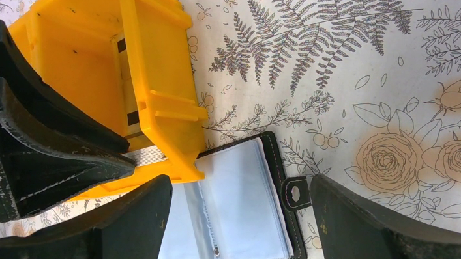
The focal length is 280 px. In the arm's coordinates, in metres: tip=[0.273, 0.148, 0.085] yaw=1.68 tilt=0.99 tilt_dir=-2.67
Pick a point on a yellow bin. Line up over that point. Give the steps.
Yellow bin: pixel (84, 21)
Going straight down, the gripper lands at: (291, 170)
Gap right in the picture ~ -0.188 m
Gap up in the picture ~ 0.143 m
Picture right, in the arm's axes = (cos(yaw), sin(yaw)) = (cos(1.68), sin(1.68)) = (-0.109, 0.994)
Picture up, in the arm's axes = (-sin(yaw), cos(yaw)) = (-0.994, -0.109)
Move = gap right * picture right + gap up * picture up = -0.188 * (-0.109, 0.994) + 0.143 * (-0.994, -0.109) = (-0.122, -0.202) m
New position = tip + move = (0.273, 0.148) + (-0.122, -0.202) = (0.151, -0.054) m
Distance to move = sqrt((-0.122)**2 + (-0.202)**2) = 0.236 m
Lined up before the move (within 0.02 m)? 0.236 >= 0.02, so no
